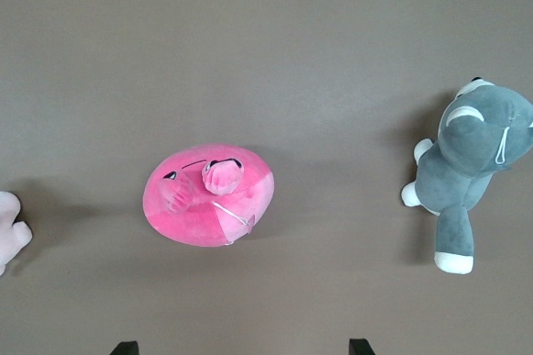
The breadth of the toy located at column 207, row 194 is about 18.0 cm.
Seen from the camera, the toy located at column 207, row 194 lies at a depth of 44.4 cm.
